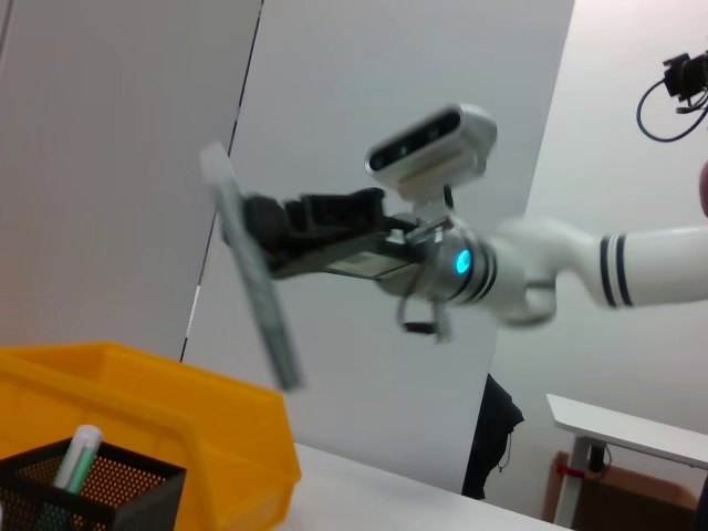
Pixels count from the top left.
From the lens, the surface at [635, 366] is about 95 inches away.
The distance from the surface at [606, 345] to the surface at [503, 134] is 71 inches.
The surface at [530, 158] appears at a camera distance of 32 inches.
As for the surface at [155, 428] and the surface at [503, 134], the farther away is the surface at [503, 134].
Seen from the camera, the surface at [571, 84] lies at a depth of 97 inches.
